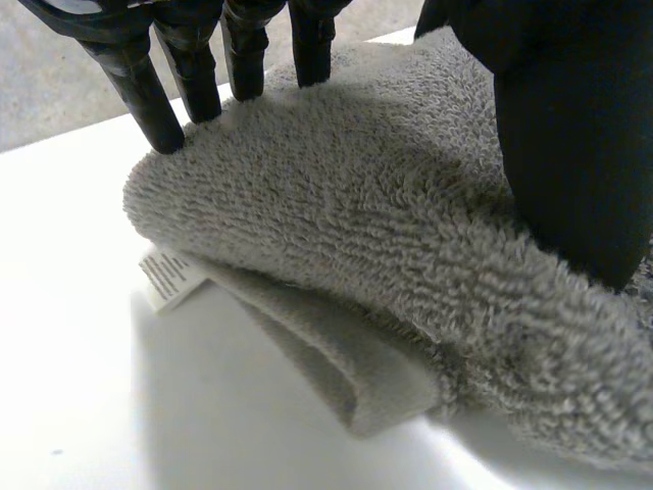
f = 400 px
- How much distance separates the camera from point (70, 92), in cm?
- 53.9 centimetres
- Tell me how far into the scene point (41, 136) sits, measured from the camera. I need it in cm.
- 53.6 centimetres
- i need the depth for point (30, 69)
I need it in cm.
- 50.7 centimetres
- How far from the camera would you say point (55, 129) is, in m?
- 0.543 metres
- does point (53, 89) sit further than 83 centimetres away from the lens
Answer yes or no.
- No
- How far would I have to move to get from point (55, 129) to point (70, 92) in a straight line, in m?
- 0.054 metres
